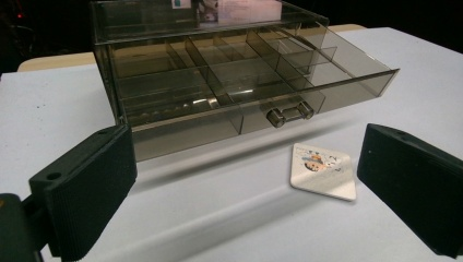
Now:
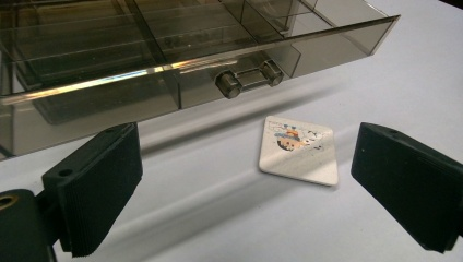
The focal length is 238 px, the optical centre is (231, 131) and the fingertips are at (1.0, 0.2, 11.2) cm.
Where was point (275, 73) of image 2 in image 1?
[308, 110]
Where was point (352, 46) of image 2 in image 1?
[364, 90]
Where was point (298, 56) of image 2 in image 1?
[323, 98]
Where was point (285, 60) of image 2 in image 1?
[314, 101]
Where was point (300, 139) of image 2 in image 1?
[323, 162]
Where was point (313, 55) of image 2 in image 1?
[335, 97]
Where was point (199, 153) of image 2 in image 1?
[240, 171]
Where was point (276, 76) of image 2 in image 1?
[309, 113]
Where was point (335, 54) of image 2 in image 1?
[351, 96]
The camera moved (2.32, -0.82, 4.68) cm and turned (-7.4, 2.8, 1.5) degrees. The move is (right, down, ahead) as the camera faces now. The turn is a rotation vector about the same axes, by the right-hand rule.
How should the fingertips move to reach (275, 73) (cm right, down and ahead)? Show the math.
Same point in image 1: (308, 110)
Lens distortion: small
With the camera's turn undone = (308, 110) rotated by (7.4, -2.8, -1.5) degrees = (296, 77)
Disparity in x = 296 - 275 = 21 px
Pixels from centre = 296 - 231 = 65 px
Depth = (focal length · move right - pixels from centre · move ahead) / disparity = (238 · 2.32 - 65 · 4.68) / 21 = (552.16 - 304.2) / 21 = 247.96 / 21 = 11.8 cm
Right of the camera = (x - centre x) · depth / focal length = (275 - 231) · 11.8 / 238 = 2.2 cm
Down from the camera = (y - centre y) · depth / focal length = (73 - 131) · 11.8 / 238 = -2.9 cm
Offset = (right, down, depth) - fingertips = (2.2, -2.9, 11.8) - (1.0, 0.2, 11.2) = (1.2, -3.1, 0.6) cm
Between the fingers? no
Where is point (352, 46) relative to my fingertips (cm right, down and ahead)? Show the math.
Same point in image 1: (364, 90)
Lens distortion: small
With the camera's turn undone = (364, 90) rotated by (7.4, -2.8, -1.5) degrees = (352, 56)
Disparity in y = 56 - 46 = 10 px
Pixels from centre = 56 - 131 = -75 px
Depth = (focal length · move down - pixels from centre · move ahead) / disparity = (238 · (-0.82) - (-75) · 4.68) / 10 = (-195.16 - (-351)) / 10 = 155.84 / 10 = 15.6 cm
Right of the camera = (x - centre x) · depth / focal length = (352 - 231) · 15.6 / 238 = 7.9 cm
Down from the camera = (y - centre y) · depth / focal length = (46 - 131) · 15.6 / 238 = -5.6 cm
Offset = (right, down, depth) - fingertips = (7.9, -5.6, 15.6) - (1.0, 0.2, 11.2) = (6.9, -5.8, 4.4) cm
Between the fingers? no
